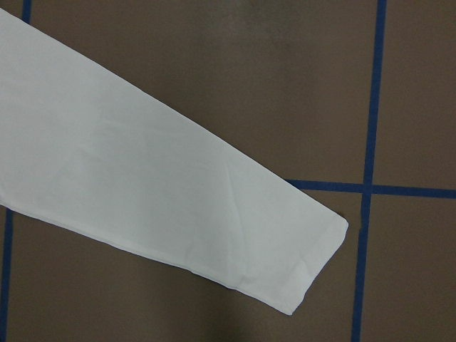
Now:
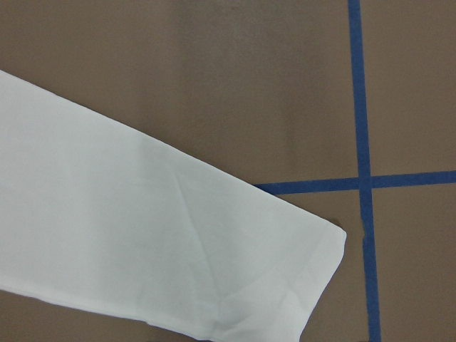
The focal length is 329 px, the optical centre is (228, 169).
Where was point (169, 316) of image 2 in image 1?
[208, 268]
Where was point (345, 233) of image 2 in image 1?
[347, 223]
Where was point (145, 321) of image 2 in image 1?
[189, 270]
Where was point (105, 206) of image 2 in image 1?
[170, 181]
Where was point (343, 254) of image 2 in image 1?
[344, 238]
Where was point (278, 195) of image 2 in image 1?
[301, 189]
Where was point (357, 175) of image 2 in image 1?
[362, 182]
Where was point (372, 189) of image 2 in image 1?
[372, 194]
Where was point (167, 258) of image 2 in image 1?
[213, 226]
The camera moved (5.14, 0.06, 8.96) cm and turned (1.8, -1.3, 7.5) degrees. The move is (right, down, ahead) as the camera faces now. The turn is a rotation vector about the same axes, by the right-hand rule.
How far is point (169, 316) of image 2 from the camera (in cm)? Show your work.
Match in image 1: (208, 268)
Lens distortion: small
Without the rotation = (208, 268) rotated by (-1.8, 1.3, -7.5) degrees = (229, 281)
Disparity in x = 229 - 169 = 60 px
Pixels from centre = 229 - 228 = 1 px
Depth = (focal length × move right - pixels from centre × move ahead) / disparity = (329 × 5.14 - 1 × 8.96) / 60 = (1691.06 - 8.96) / 60 = 1682.1 / 60 = 28.0 cm
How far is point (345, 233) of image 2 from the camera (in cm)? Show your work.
Match in image 1: (347, 223)
Lens distortion: small
Without the rotation = (347, 223) rotated by (-1.8, 1.3, -7.5) degrees = (363, 217)
Disparity in x = 363 - 345 = 18 px
Pixels from centre = 363 - 228 = 135 px
Depth = (focal length × move right - pixels from centre × move ahead) / disparity = (329 × 5.14 - 135 × 8.96) / 18 = (1691.06 - 1209.6) / 18 = 481.46 / 18 = 26.7 cm
